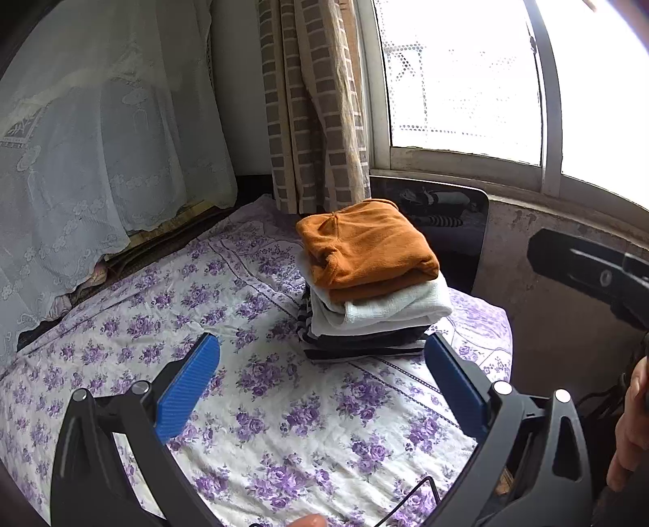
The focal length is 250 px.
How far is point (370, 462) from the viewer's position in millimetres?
219

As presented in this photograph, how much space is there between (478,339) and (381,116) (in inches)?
25.89

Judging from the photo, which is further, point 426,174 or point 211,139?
point 211,139

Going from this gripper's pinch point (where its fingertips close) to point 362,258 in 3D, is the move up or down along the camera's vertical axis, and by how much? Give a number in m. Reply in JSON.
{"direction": "up", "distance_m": 0.045}

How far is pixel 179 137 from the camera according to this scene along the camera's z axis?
0.647 m

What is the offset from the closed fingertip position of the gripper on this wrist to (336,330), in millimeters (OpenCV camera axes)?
(19, 42, 163)

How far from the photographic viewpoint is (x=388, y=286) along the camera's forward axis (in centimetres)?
29.1

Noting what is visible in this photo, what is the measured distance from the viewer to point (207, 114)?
0.701 meters

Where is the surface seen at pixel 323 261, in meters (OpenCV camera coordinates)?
(0.003, -0.007, 0.319)

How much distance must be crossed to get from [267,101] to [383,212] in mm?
426

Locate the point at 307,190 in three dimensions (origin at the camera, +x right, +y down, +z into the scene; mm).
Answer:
(-35, -197, 627)

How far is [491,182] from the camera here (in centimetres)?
56.3

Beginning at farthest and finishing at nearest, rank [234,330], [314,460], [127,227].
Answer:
[127,227], [234,330], [314,460]

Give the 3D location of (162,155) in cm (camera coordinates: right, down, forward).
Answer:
(-49.0, -34.5, 60.4)

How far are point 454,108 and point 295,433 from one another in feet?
2.860

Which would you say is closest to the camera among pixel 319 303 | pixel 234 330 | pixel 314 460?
pixel 314 460

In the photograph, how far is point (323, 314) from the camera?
315 mm

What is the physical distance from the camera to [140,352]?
0.382m

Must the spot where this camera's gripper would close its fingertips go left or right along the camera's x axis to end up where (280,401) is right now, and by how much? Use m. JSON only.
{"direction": "left", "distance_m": 0.056}

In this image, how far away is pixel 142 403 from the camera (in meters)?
0.057

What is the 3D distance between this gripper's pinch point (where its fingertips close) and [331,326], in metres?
0.173

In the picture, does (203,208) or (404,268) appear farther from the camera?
(203,208)

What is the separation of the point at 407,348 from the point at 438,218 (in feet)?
1.344

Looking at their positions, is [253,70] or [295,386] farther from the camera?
[253,70]

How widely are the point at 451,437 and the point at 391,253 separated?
0.250 meters

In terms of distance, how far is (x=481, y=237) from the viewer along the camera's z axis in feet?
1.775

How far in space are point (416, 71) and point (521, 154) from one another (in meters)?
0.405
